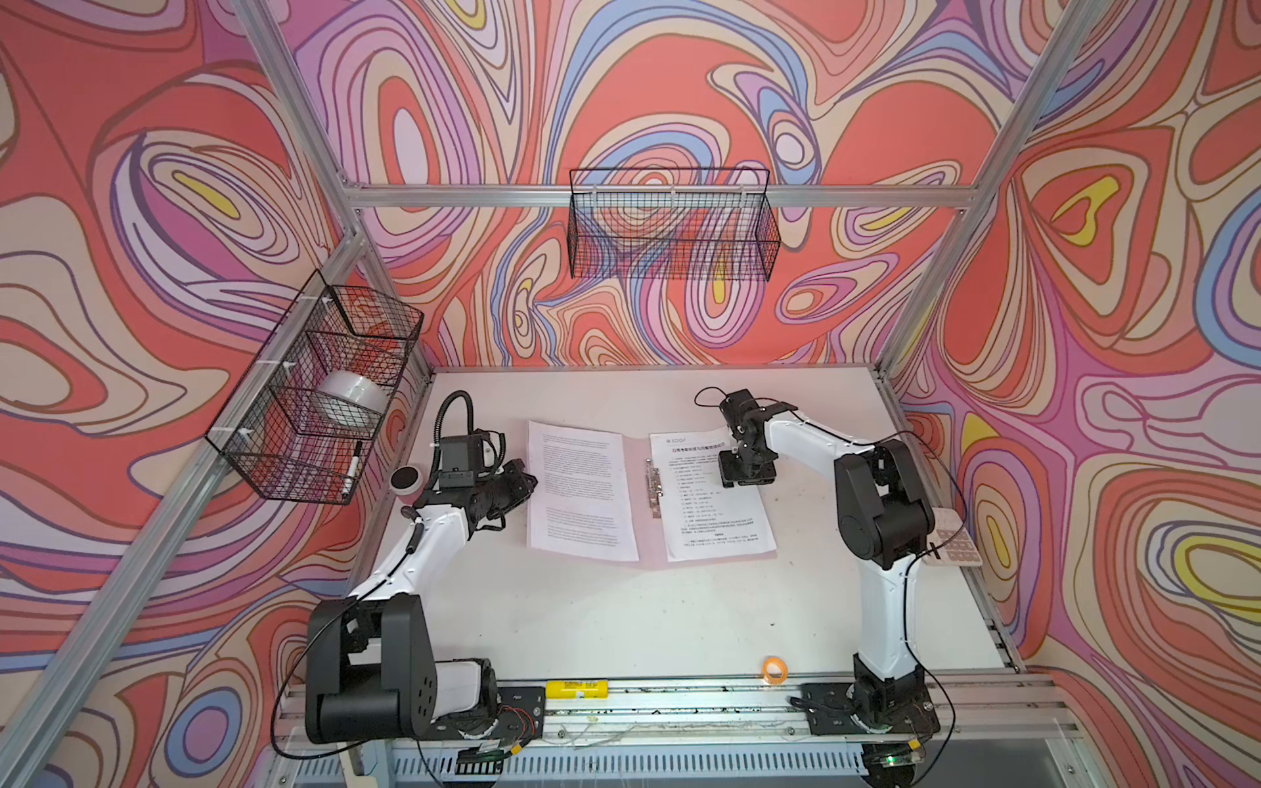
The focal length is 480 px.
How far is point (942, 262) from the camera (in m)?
1.030
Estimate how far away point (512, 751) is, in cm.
70.7
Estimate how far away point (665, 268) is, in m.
1.087
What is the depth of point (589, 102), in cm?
83.0
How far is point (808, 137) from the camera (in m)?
0.881
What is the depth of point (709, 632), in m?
0.835
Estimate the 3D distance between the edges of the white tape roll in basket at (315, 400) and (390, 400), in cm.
9.8
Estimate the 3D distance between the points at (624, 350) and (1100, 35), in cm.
97.3
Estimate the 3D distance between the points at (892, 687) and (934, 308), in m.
0.824
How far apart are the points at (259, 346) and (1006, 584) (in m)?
1.280
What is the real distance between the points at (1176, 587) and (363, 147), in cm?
137.4
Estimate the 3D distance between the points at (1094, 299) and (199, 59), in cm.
128.6
